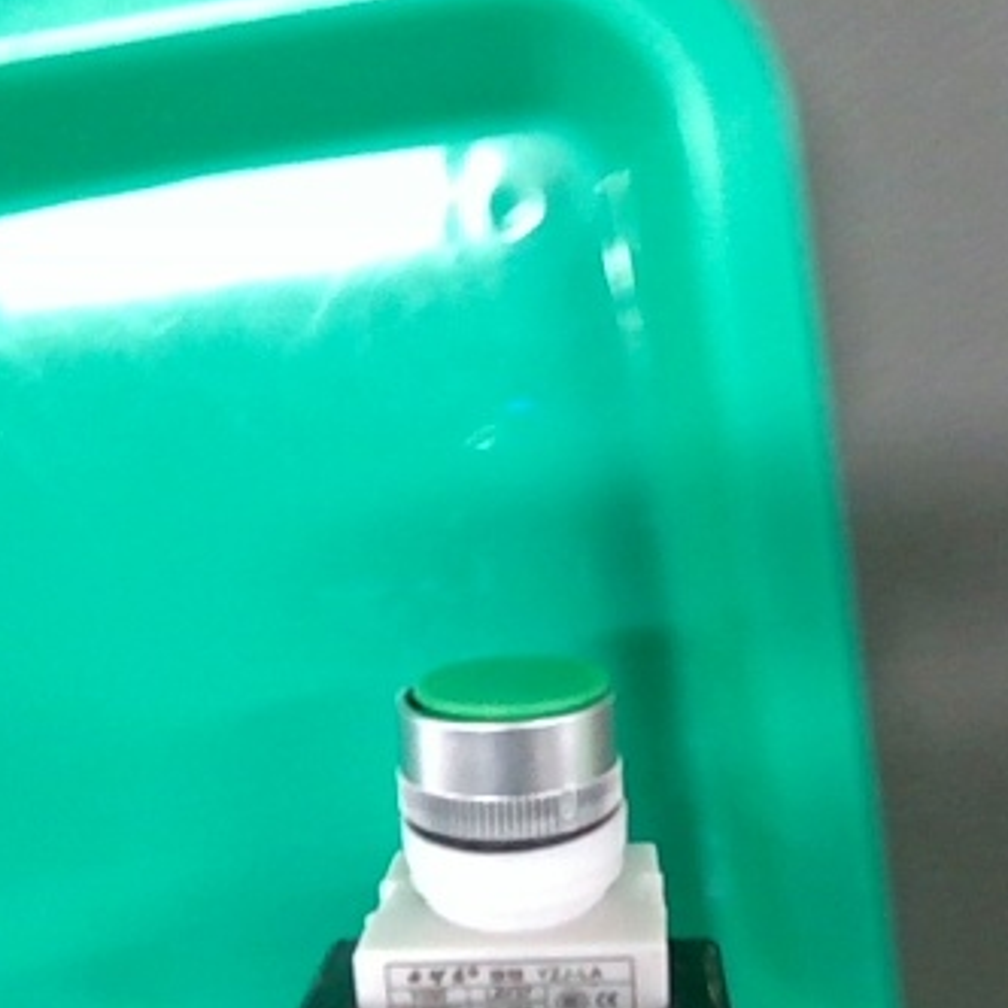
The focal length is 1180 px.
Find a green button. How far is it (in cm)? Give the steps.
Position in the image: (493, 690)
Opposite edges: (417, 689), (608, 689)
Apparent size = 608 - 417 = 191 px
True size ~ 2.3 cm
Depth = focal length * true size / apparent size = 1180 * 2.3 / 191 = 14.2 cm
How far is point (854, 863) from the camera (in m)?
0.177
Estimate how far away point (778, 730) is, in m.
0.175
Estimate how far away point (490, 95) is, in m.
0.172
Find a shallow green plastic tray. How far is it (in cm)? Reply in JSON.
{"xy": [171, 341], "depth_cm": 18.5}
